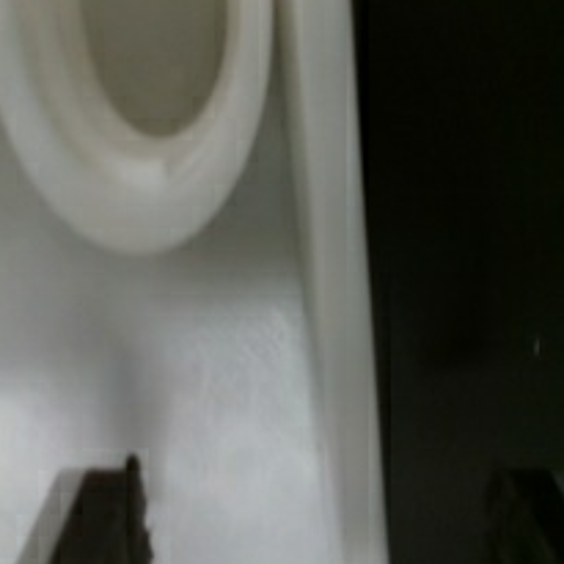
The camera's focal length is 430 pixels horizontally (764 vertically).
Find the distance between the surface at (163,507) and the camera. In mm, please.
The surface at (163,507) has a depth from the camera of 94 mm.
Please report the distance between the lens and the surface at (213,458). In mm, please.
The distance from the camera to the surface at (213,458) is 93 mm.
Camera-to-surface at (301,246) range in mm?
The surface at (301,246) has a depth from the camera of 80 mm.
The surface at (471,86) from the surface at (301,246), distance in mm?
The Euclidean distance from the surface at (471,86) to the surface at (301,246) measures 33 mm.
